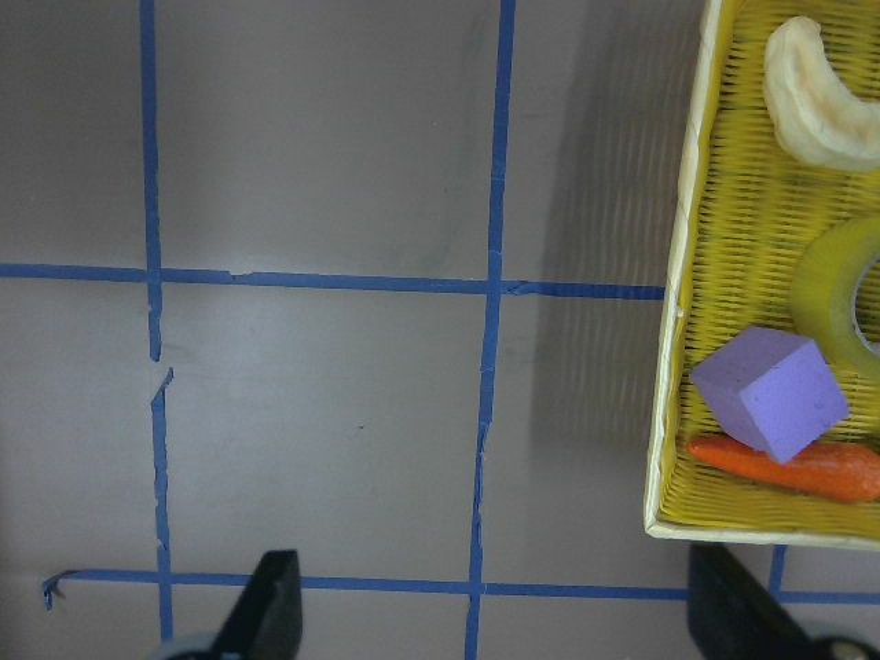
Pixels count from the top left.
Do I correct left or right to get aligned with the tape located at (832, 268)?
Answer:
Right
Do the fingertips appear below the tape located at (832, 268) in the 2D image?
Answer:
Yes
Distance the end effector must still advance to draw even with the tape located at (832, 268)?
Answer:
Roughly 266 millimetres
